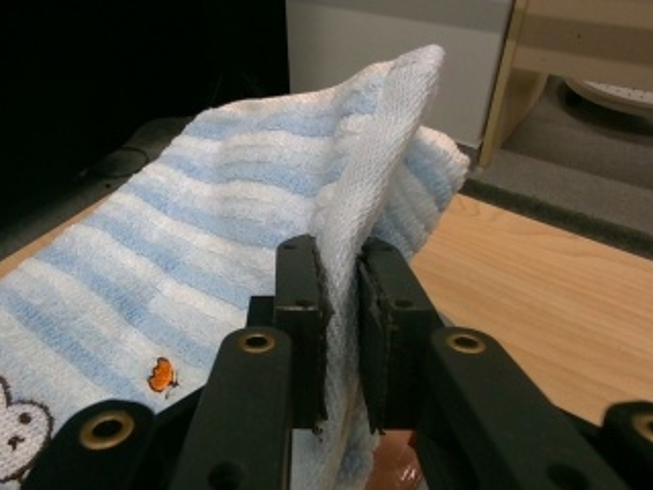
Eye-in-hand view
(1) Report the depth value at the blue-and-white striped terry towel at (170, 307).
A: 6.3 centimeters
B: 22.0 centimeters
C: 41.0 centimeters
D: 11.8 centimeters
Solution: D
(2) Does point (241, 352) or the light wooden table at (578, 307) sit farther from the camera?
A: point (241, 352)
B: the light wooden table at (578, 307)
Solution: B
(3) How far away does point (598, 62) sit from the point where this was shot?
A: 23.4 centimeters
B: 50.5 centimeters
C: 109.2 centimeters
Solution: C
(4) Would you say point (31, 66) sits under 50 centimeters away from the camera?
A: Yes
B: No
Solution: B
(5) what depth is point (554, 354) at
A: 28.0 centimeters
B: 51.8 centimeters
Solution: A
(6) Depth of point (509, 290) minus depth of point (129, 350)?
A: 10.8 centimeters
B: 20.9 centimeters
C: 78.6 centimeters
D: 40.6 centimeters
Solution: B
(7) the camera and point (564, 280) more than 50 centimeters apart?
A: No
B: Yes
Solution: A
